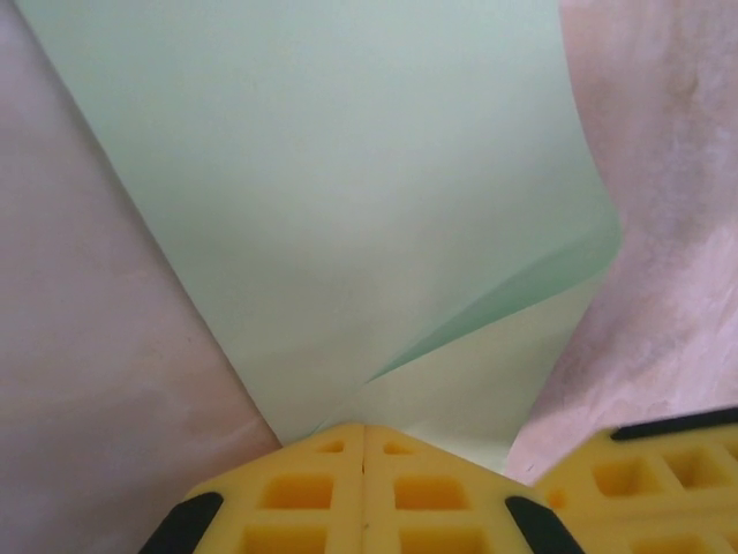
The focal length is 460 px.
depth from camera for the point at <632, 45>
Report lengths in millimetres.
115 mm
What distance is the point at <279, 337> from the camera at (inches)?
3.1 in
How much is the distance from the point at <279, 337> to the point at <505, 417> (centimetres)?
7.4 cm
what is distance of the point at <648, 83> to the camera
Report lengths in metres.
0.123 m
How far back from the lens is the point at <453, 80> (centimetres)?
8.6 cm
